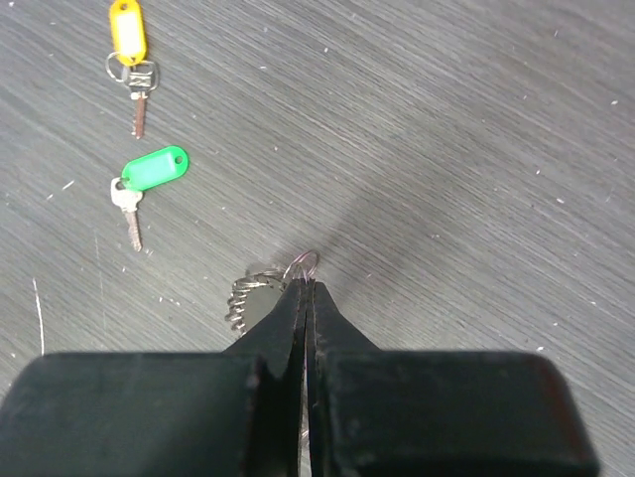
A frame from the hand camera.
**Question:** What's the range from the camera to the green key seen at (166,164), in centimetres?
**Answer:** Around 26.2 centimetres.

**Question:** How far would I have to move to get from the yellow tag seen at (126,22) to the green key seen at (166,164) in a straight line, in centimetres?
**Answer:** Estimated: 9.9 centimetres.

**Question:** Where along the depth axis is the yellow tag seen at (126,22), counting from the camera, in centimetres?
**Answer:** Maybe 25.9 centimetres.

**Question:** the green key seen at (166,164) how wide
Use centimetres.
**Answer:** Somewhere near 2.2 centimetres.

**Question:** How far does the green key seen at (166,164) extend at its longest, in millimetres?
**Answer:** It comes to about 49 millimetres.

